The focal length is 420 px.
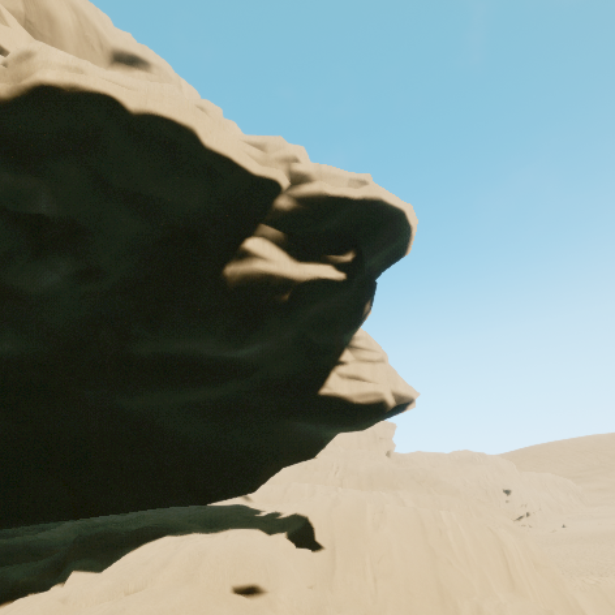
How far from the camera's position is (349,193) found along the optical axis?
30.6 ft

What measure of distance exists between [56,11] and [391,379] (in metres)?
26.0

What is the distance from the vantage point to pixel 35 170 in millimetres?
7143

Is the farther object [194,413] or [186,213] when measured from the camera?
[194,413]

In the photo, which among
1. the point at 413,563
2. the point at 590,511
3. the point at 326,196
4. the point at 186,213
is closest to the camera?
the point at 186,213

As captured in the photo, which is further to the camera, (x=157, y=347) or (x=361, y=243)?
(x=361, y=243)

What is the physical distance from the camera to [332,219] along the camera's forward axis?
9528 millimetres

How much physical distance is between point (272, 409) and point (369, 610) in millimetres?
5167

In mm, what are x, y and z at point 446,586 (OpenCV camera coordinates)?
(4031, 8128, 11535)

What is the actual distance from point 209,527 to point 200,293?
29.0 feet

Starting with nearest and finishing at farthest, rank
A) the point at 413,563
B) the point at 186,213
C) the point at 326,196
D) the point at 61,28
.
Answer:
the point at 186,213 → the point at 326,196 → the point at 413,563 → the point at 61,28

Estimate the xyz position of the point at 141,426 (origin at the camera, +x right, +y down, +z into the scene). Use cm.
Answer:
(-410, 296, 1010)

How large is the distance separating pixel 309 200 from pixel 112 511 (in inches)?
365

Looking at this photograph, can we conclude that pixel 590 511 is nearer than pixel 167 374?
No

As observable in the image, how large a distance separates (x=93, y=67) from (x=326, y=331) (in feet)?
22.0

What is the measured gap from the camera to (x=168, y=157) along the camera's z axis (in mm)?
7743

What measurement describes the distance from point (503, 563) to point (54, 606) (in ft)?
47.6

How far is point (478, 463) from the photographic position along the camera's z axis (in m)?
73.6

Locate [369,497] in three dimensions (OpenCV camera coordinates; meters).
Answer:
(2.17, 6.68, 14.19)

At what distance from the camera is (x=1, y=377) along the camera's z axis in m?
9.17

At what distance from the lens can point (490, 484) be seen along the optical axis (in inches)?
2453

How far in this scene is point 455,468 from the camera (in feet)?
233

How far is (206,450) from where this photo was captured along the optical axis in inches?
434
